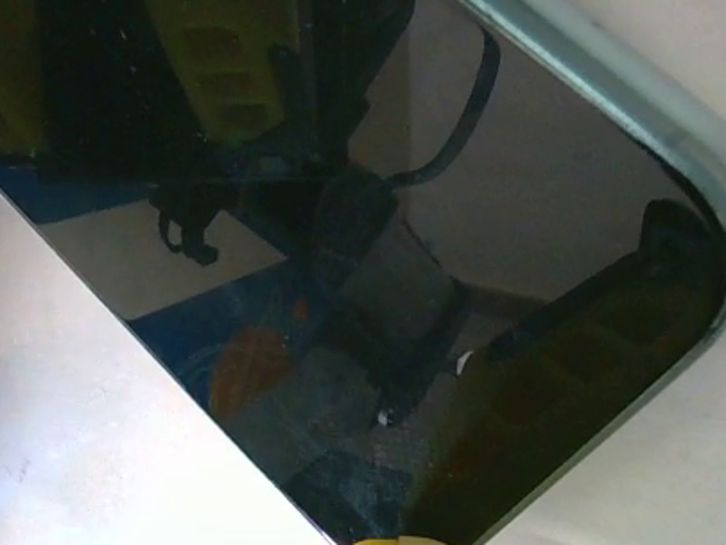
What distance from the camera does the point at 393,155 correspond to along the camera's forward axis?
3.29 inches

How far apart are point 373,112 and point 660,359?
4.3 centimetres

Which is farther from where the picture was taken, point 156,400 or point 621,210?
point 156,400

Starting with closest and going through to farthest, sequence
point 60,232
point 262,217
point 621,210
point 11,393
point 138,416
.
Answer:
point 621,210 < point 262,217 < point 60,232 < point 138,416 < point 11,393

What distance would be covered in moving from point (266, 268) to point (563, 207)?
0.042m

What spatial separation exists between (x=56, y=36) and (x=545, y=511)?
98 millimetres

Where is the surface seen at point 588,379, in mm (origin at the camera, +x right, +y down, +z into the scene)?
(26, 12, 78)

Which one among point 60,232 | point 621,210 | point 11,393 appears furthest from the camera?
point 11,393

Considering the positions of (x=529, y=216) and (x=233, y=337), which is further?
(x=233, y=337)

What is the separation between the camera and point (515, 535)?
10.1 cm

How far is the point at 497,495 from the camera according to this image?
0.291ft

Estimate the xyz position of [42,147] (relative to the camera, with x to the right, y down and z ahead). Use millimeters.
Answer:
(-50, -19, 113)

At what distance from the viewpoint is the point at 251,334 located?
0.104 metres

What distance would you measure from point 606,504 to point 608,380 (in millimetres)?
24

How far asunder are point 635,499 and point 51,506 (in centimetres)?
14.2

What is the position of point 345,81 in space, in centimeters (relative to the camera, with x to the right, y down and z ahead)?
(-0.2, -2.2, 8.4)

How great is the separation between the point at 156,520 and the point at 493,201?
110mm

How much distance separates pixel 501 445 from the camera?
3.39 inches

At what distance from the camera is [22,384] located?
160 mm

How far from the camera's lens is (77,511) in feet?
0.543

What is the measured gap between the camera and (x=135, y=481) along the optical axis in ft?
0.487

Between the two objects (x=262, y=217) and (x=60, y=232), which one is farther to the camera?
(x=60, y=232)

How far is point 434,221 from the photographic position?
0.083 meters
